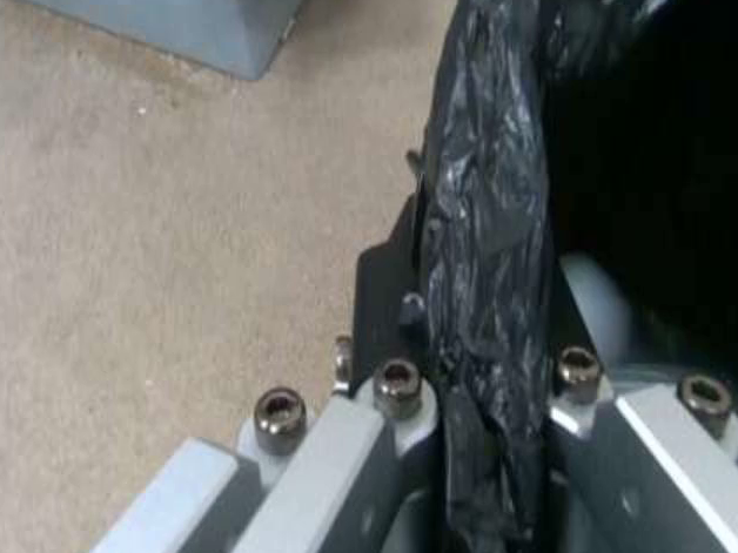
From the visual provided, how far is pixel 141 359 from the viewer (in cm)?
45.1

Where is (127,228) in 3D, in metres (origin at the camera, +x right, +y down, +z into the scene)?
(-0.210, -0.031, 0.500)

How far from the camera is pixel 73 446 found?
426mm

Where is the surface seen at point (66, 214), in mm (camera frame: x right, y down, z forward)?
(-268, -41, 509)

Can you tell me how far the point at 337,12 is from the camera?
58.8 centimetres

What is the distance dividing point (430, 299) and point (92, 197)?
472mm

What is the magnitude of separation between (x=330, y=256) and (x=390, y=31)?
0.204m

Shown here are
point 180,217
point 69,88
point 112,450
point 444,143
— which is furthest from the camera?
point 69,88

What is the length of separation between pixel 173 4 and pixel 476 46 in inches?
18.24

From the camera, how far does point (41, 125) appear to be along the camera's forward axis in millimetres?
551

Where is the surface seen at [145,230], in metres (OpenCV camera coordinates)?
(-0.194, -0.029, 0.498)

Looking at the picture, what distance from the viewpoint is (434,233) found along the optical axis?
12.8cm

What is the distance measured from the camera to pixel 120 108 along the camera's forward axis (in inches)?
21.77

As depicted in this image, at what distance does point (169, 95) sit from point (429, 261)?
1.617ft

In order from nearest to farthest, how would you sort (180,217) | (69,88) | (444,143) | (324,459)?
1. (324,459)
2. (444,143)
3. (180,217)
4. (69,88)

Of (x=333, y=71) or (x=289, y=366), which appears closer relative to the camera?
(x=289, y=366)

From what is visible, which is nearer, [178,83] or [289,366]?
[289,366]

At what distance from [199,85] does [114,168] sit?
10.0 cm

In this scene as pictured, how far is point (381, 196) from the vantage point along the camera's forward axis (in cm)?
49.7

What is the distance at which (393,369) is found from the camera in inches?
4.25

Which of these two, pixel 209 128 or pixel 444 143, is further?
pixel 209 128

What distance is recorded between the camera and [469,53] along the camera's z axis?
12.6 centimetres

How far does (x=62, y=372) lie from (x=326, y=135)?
0.262 meters
